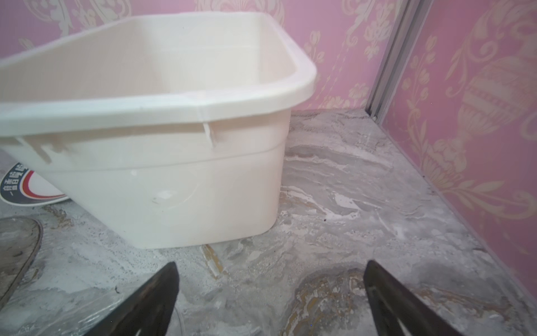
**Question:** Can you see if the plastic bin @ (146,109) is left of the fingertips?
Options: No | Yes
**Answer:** Yes

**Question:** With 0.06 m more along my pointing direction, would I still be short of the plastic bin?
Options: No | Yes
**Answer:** No

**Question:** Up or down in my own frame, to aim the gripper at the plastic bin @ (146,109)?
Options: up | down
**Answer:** up

